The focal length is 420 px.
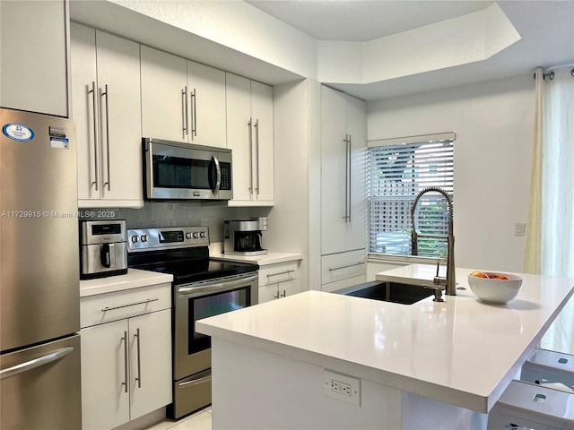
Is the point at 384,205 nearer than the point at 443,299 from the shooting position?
No

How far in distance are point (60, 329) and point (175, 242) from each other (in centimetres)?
132

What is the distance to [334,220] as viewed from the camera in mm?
3801

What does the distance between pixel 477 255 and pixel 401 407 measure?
298 cm

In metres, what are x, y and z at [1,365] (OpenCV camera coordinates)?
(-1.13, 0.60, 1.65)

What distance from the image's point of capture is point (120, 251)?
7.91ft

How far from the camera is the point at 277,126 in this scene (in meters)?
3.63

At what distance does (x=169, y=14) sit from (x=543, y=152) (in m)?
2.83

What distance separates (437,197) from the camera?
3.90 m

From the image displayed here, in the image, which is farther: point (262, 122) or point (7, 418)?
point (262, 122)

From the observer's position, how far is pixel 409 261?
4.08m

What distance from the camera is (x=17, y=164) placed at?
1.67 metres

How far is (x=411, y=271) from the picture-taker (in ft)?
8.29

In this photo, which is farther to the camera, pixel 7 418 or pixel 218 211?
pixel 218 211

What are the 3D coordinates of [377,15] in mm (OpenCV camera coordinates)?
(671, -1485, 3104)

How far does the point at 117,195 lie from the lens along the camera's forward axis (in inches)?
99.7

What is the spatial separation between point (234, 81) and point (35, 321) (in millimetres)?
2244

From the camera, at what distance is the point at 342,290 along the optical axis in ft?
7.13

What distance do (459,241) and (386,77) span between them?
5.25 feet

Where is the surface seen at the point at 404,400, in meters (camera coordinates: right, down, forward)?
(0.29, 0.46, 1.04)

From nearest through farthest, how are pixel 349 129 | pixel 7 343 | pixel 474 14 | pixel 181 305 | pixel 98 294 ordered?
pixel 7 343, pixel 98 294, pixel 181 305, pixel 474 14, pixel 349 129

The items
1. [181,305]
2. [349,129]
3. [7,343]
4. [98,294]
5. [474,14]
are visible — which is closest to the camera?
[7,343]

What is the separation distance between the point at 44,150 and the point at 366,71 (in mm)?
2739
